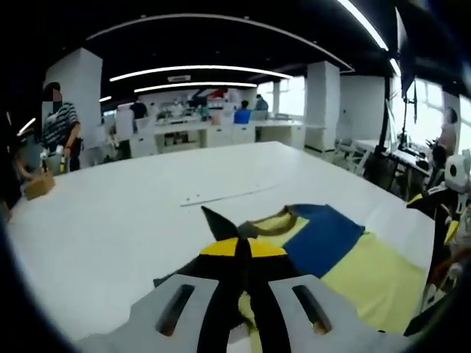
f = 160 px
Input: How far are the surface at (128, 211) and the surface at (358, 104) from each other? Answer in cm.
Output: 513.4 centimeters
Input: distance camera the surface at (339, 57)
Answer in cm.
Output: 260.7 centimeters
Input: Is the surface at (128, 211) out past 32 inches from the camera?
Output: Nope
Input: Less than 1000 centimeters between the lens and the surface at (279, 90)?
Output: Yep
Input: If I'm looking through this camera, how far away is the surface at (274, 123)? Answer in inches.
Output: 117.7 inches
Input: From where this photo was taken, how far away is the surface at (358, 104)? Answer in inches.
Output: 127.3 inches
